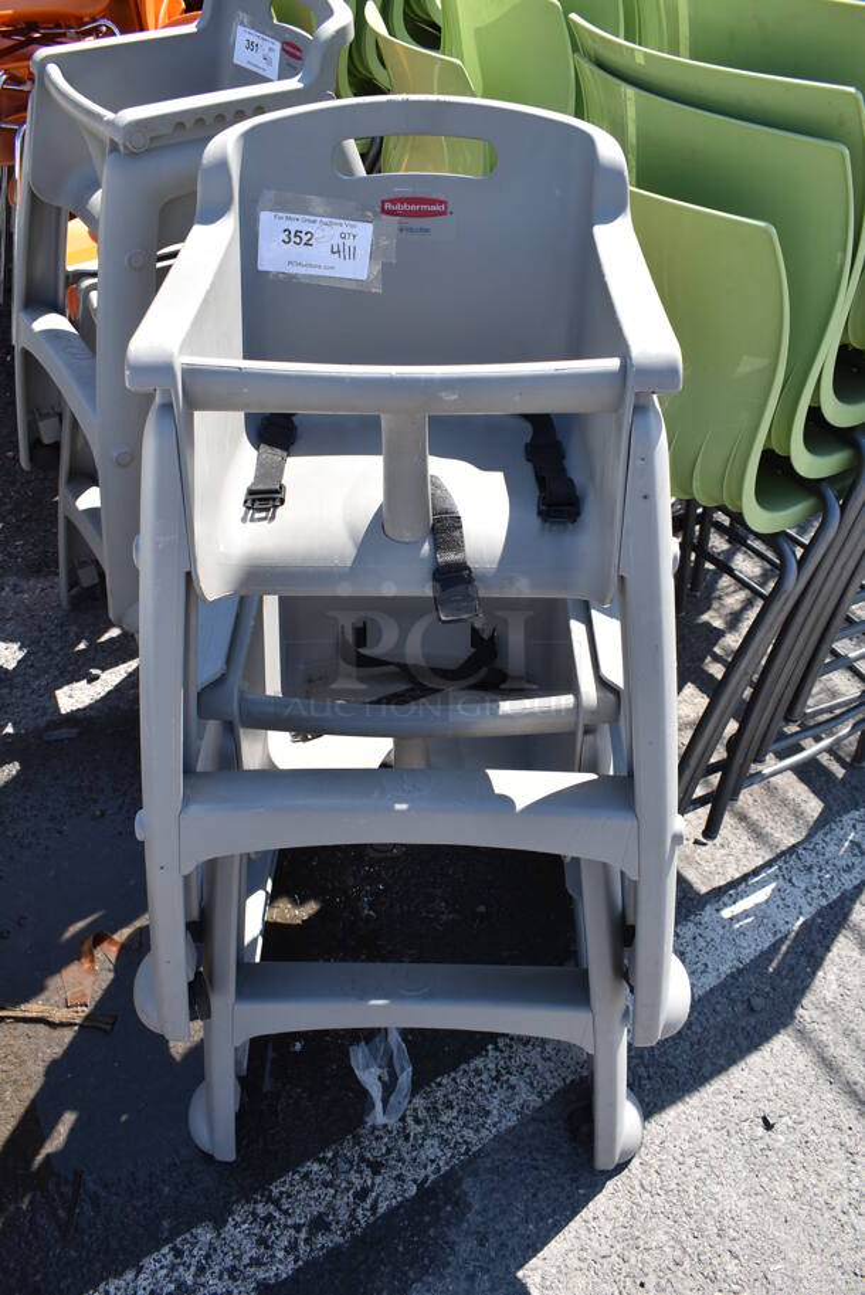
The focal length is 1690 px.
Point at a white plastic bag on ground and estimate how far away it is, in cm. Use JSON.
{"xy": [383, 1074], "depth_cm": 179.7}
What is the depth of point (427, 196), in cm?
175.9
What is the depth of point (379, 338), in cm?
182.1
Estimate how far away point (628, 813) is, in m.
1.459
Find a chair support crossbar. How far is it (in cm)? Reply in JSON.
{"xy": [409, 812], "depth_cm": 145.8}
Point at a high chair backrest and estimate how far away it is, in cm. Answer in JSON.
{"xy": [417, 294], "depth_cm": 180.8}
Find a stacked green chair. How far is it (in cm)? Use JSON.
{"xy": [814, 301], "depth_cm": 172.4}
